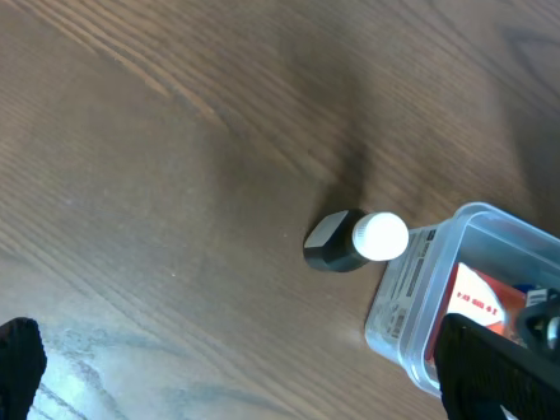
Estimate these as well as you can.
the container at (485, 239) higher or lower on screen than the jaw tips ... higher
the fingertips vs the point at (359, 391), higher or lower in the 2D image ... higher
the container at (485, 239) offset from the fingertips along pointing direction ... 20.1 centimeters
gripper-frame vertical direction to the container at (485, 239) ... down
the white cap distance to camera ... 25.6 centimeters
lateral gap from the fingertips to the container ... right by 19.9 centimeters
